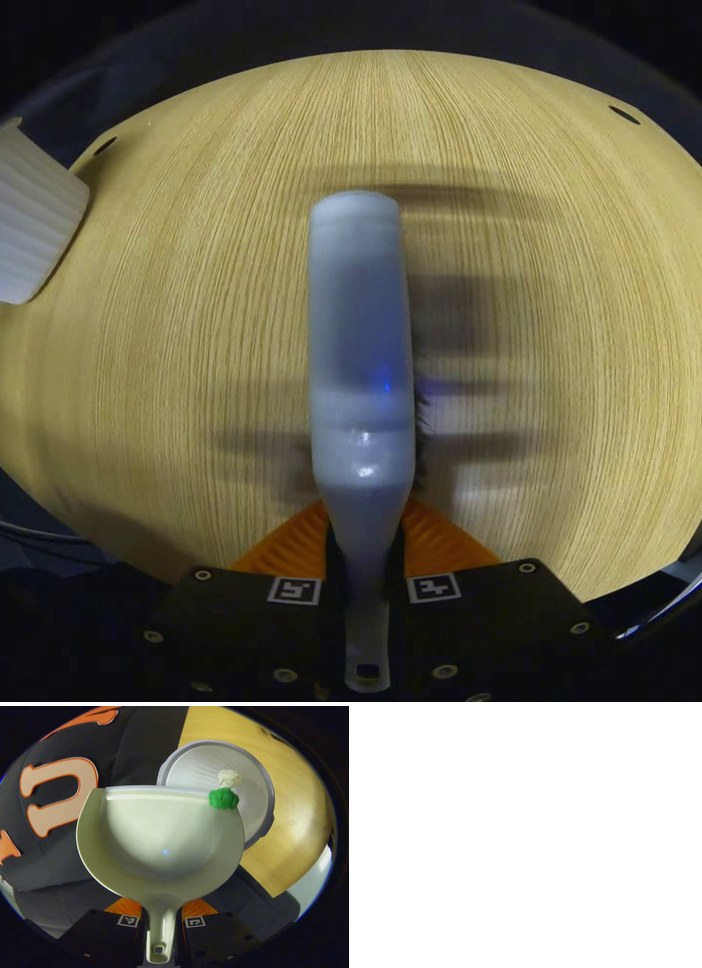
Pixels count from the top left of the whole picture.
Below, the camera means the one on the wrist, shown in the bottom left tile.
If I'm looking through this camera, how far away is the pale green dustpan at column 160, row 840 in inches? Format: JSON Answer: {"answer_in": 6.0}
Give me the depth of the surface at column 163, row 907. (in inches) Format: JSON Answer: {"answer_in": 3.6}
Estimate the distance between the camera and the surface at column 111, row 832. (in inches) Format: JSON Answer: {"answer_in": 5.6}
